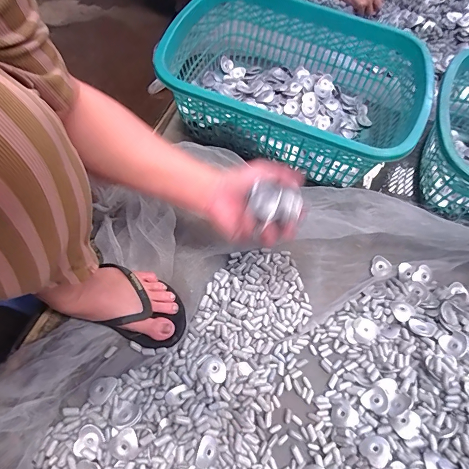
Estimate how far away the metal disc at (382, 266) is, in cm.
60.0
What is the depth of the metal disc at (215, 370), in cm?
49.1
